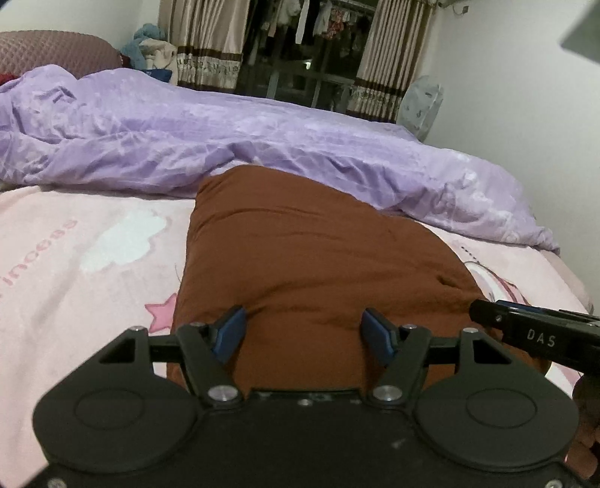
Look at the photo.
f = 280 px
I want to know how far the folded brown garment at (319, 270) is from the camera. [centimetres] 17.1 cm
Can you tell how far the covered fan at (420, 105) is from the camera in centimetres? 193.6 cm
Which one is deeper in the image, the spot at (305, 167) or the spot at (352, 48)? The spot at (352, 48)
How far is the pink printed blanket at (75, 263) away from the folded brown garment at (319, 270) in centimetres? 30.0 cm
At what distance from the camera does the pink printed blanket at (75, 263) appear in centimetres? 25.2 cm
